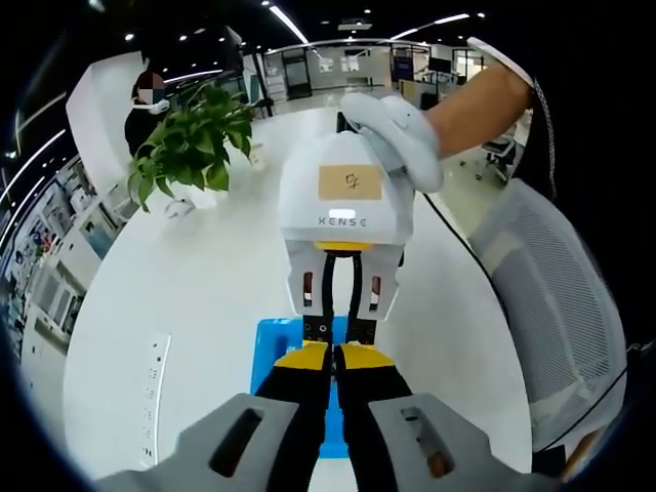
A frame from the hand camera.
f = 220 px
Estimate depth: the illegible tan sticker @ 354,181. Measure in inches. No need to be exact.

3in.

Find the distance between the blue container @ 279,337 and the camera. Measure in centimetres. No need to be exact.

28cm.

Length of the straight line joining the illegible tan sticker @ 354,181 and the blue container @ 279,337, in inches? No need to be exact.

10in.

